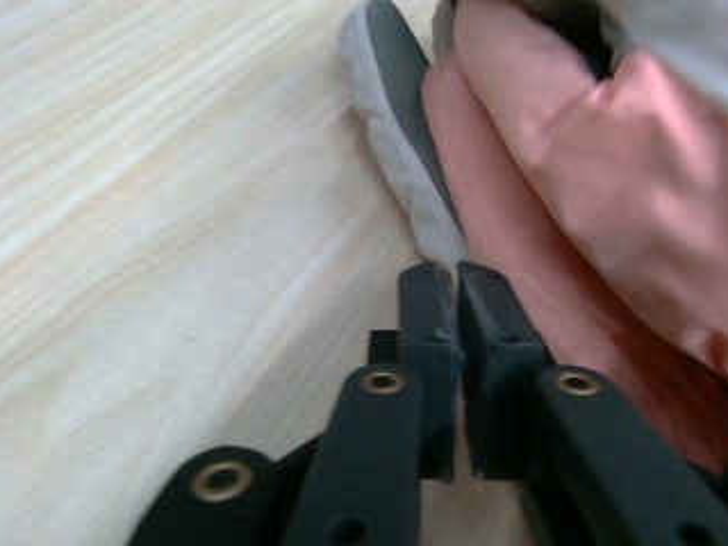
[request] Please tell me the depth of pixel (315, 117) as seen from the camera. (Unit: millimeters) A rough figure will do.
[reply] 171 mm
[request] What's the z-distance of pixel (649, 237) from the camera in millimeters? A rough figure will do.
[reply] 97 mm
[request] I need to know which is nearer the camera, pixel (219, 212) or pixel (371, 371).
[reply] Pixel (371, 371)
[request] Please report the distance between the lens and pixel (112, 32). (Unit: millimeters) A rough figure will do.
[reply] 177 mm
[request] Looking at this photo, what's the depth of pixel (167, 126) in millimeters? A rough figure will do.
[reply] 161 mm
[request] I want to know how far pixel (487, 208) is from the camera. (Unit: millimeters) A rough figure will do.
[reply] 110 mm
